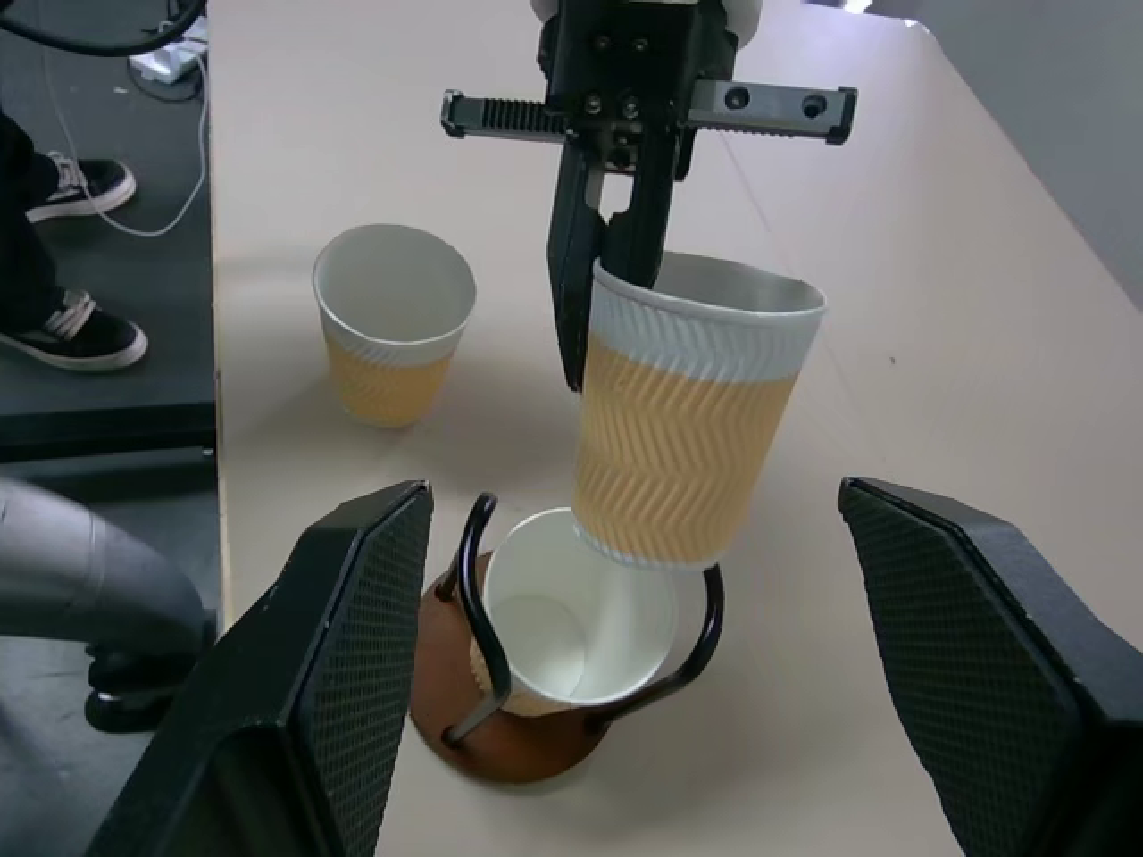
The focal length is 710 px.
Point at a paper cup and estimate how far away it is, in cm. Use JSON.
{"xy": [686, 418], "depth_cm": 19.7}
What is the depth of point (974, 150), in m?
0.72
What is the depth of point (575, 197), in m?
0.21
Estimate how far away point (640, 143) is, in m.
0.20
